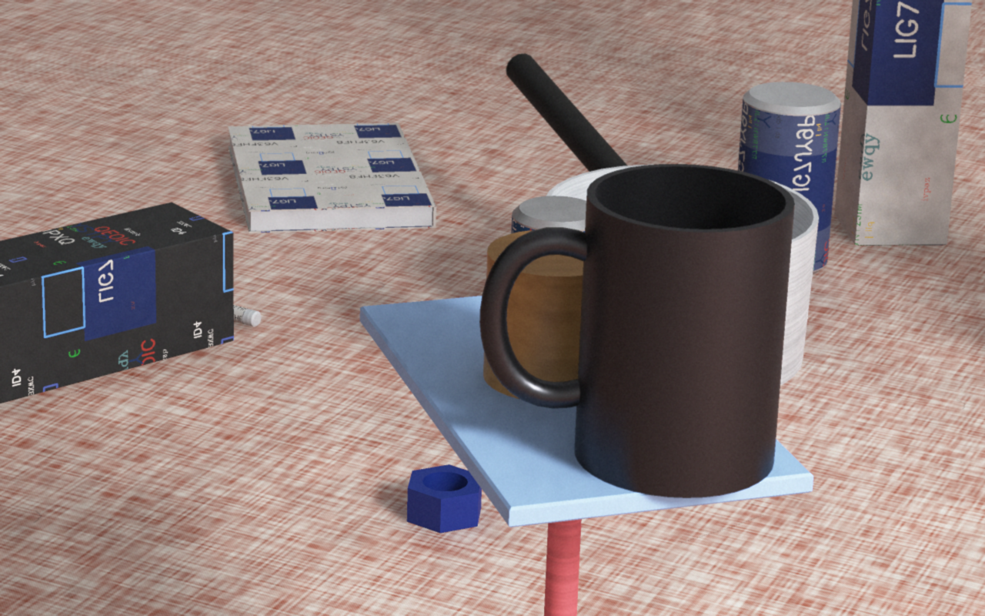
> Which one is farther, camera-wise: the mug at (666, 327) or point (398, 247)?
Point (398, 247)
> Let me know how far beyond point (98, 239) the book at (328, 178) sits along the viewing direction.
Approximately 0.30m
> how far away is the nut at (443, 499) from the camera in this shot
Approximately 1.38m
